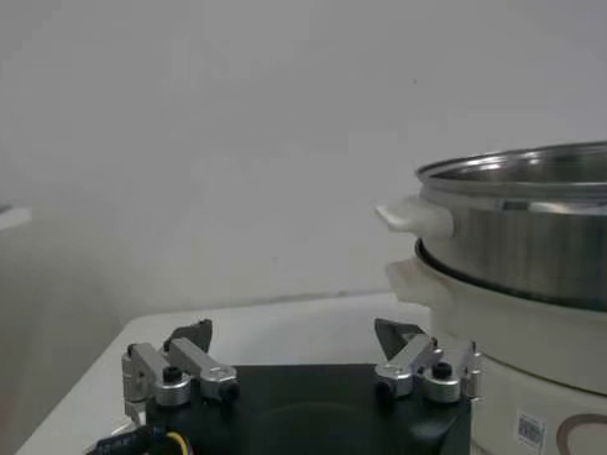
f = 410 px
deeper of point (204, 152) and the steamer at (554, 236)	point (204, 152)
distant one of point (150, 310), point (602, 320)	point (150, 310)
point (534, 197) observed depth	0.25 m
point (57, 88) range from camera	0.60 m
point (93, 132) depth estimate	0.62 m
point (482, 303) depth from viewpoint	0.29 m
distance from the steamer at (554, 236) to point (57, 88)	0.68 m
